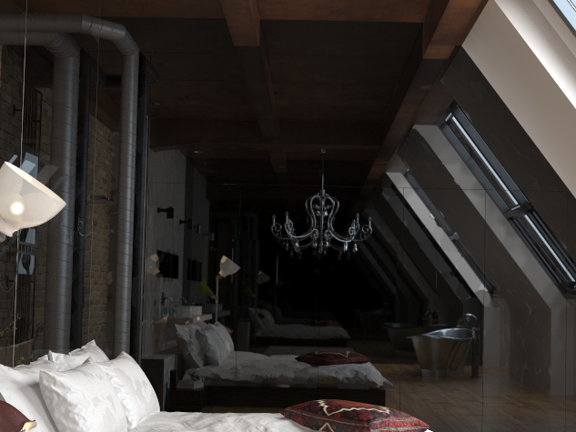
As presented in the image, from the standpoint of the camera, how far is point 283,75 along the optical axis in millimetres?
6668

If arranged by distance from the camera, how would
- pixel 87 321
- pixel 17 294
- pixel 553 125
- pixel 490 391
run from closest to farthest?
1. pixel 17 294
2. pixel 87 321
3. pixel 553 125
4. pixel 490 391

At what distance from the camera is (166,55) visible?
671 centimetres

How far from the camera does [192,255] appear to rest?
6549mm

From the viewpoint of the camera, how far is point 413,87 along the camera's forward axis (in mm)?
6626

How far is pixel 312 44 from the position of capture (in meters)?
6.68

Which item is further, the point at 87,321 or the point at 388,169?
the point at 388,169

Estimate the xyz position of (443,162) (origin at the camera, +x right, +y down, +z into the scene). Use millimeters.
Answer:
(1263, -434, 6556)

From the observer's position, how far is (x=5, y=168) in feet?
9.53

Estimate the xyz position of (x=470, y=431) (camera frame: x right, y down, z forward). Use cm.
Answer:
(146, 172, 634)

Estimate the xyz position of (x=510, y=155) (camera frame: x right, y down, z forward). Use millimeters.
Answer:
(1808, -486, 6547)

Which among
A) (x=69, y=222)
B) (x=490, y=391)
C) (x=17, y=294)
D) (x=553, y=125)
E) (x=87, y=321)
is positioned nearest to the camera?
(x=17, y=294)

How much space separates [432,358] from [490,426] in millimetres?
707

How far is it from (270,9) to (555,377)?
3.71 meters

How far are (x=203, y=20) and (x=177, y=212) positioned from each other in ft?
5.22

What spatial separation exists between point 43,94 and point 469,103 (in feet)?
11.4

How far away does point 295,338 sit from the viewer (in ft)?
21.2

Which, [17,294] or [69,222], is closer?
[17,294]

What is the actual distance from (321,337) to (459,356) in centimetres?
111

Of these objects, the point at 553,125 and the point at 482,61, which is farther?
the point at 482,61

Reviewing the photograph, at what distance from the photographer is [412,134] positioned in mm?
6588

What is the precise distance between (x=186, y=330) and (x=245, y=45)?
237 centimetres

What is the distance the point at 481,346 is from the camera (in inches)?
252
